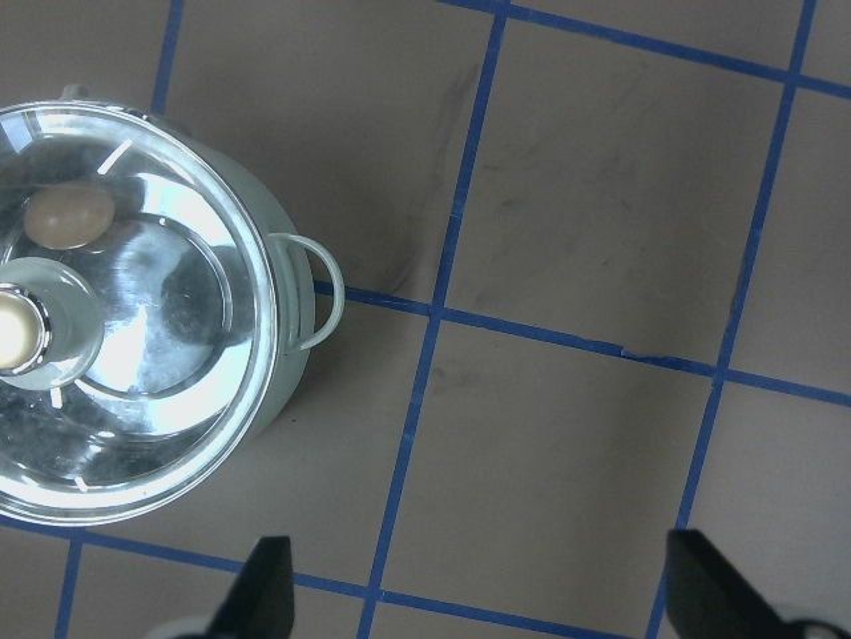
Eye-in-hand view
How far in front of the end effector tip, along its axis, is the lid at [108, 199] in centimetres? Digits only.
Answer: 22.6
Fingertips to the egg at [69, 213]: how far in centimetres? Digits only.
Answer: 34.6
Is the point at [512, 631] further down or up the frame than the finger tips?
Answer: down
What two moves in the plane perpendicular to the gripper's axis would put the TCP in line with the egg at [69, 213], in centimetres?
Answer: 23.6 to the left and 10.3 up
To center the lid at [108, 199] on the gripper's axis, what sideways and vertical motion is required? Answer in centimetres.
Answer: 20.8 to the left and 11.2 up
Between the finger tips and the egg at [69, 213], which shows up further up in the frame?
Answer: the egg at [69, 213]
